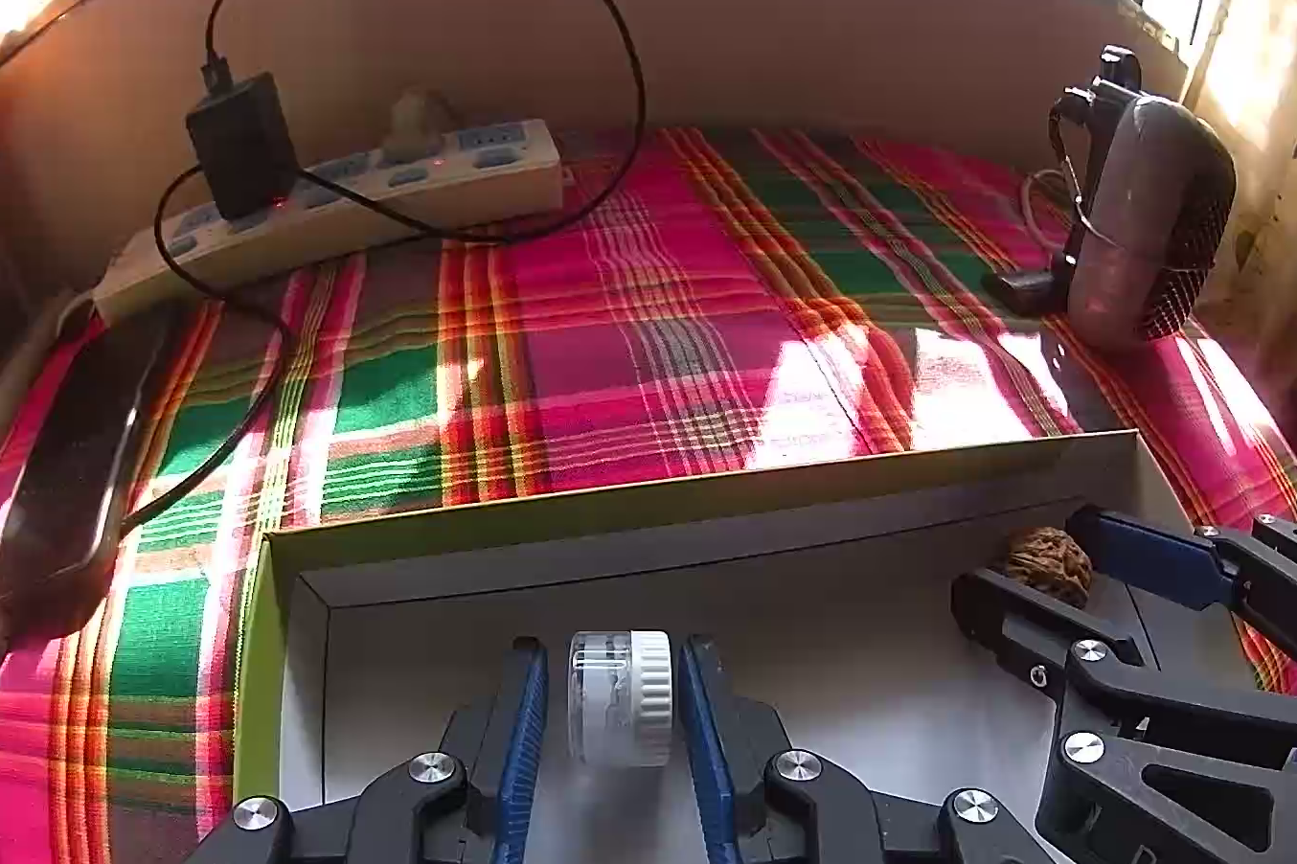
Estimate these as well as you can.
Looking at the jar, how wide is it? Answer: 1.8 centimeters.
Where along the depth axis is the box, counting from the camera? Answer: 11.8 centimeters.
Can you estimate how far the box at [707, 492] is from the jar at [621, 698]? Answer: 4.5 centimeters.
